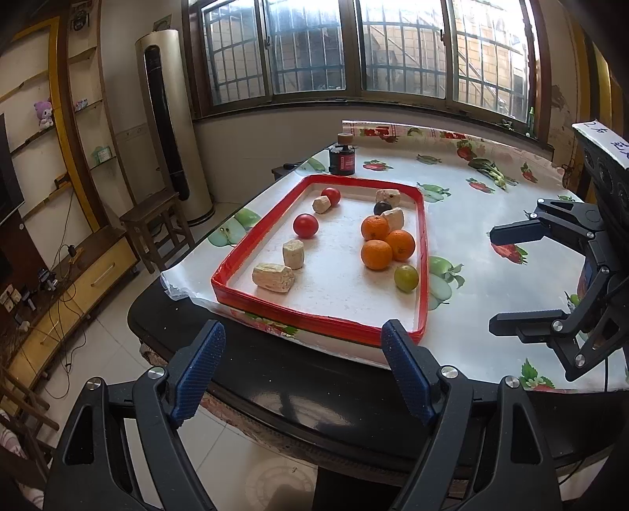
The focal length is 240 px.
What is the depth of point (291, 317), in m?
0.20
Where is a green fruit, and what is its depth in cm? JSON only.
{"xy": [407, 277], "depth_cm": 22.6}
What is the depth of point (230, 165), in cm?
192.7
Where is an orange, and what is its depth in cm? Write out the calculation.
Pixel: (376, 254)
Opposite edges: (360, 254), (392, 254)
Size in the image = 392 − 360 = 32 px
True size ≈ 3.5 cm
Distance = focal length × true size / size in the image = 240 × 3.5 / 32 = 26.2 cm
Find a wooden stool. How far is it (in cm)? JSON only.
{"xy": [153, 206], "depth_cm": 128.2}
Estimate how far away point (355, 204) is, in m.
0.39
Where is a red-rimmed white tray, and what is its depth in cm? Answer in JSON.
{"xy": [335, 297], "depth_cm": 23.9}
